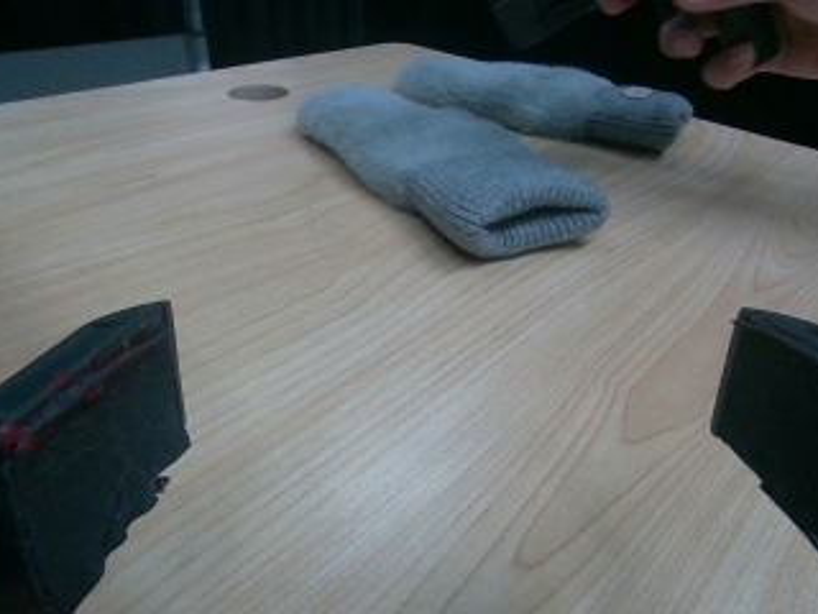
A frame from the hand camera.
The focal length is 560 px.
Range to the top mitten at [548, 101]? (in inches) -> 15.6 in
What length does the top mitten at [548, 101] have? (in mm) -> 210 mm
